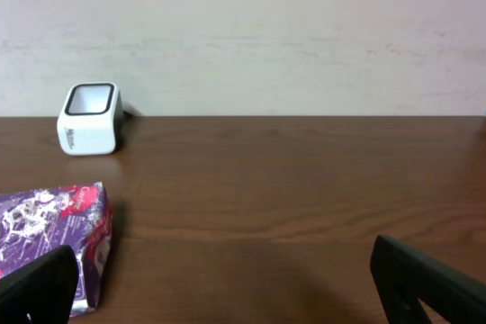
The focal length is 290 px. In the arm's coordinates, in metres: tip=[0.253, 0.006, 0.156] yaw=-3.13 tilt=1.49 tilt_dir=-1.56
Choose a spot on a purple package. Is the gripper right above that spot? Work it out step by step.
Purple package: at (31, 220)
Going straight down, the gripper lands: below the image
Gap right in the image ≈ -0.175 m
Gap up in the image ≈ 0.141 m
Image right, in the arm's axes = (cos(yaw), sin(yaw)) = (cos(-3.13), sin(-3.13)) = (-1.000, -0.012)
Image up, in the arm's axes = (-sin(yaw), cos(yaw)) = (0.012, -1.000)
Move = gap right · image right + gap up · image up = -0.175 · (-1.000, -0.012) + 0.141 · (0.012, -1.000) = (0.177, -0.139) m
New position = tip + move = (0.253, 0.006) + (0.177, -0.139) = (0.430, -0.133) m
Length of the move = √(0.177² + (-0.139)²) = 0.225 m
Lined up (within 0.02 m)? 0.225 ≥ 0.02, so no
